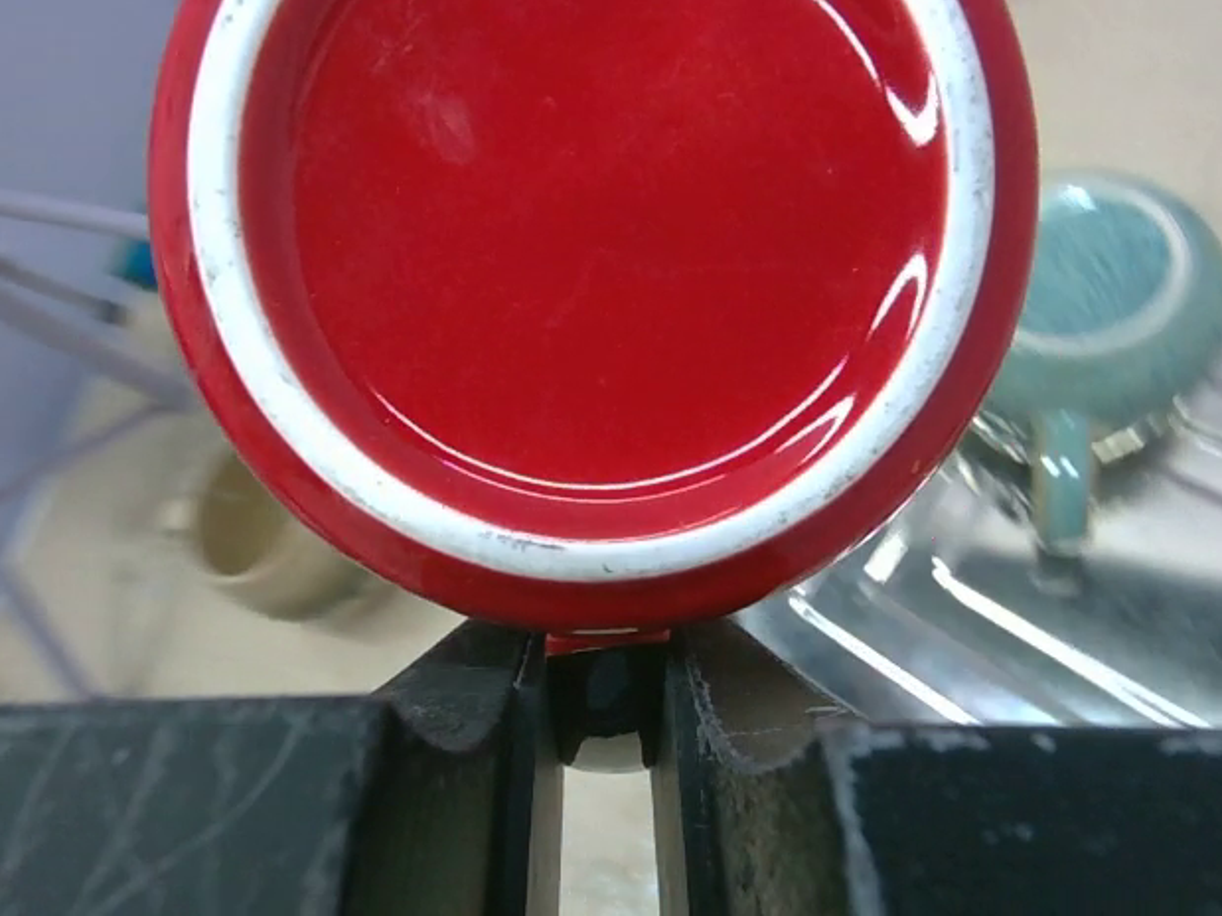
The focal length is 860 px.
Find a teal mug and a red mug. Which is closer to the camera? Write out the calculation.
Teal mug: pixel (1126, 322), depth ≈ 29.0 cm
Red mug: pixel (597, 220), depth ≈ 9.5 cm
Comparison: 9.5 < 29.0
Answer: red mug
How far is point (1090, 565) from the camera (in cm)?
34.6
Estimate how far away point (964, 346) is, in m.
0.089
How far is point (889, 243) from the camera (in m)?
0.092
